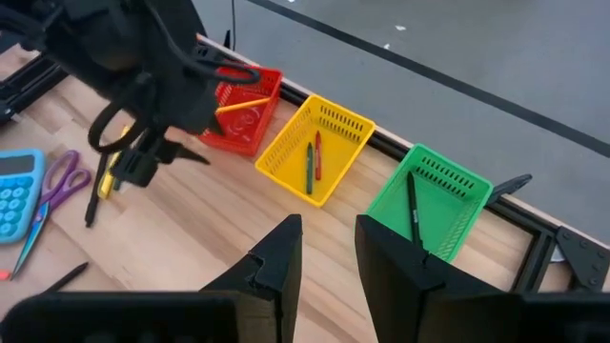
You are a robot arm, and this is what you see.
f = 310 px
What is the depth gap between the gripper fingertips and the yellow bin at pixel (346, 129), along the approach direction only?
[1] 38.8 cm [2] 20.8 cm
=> 1
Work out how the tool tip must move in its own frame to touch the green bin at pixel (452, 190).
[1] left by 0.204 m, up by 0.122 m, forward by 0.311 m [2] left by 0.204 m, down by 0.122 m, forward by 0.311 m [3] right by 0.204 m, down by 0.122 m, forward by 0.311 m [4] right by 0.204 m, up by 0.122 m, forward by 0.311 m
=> 3
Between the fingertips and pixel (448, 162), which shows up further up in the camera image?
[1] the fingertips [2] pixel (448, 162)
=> 2
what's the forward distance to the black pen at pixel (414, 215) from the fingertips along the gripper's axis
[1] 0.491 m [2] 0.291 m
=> 2
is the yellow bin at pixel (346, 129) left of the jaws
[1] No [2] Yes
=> 1
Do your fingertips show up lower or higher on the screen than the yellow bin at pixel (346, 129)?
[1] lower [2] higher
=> 1
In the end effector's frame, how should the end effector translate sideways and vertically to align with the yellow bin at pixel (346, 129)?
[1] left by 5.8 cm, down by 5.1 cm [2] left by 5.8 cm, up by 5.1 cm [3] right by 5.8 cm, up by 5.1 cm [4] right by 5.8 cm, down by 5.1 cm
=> 4
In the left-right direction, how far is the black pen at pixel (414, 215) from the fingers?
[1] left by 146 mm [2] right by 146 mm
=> 2
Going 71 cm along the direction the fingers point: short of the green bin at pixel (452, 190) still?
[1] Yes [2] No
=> 2
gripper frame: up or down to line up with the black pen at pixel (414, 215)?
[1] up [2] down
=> 2
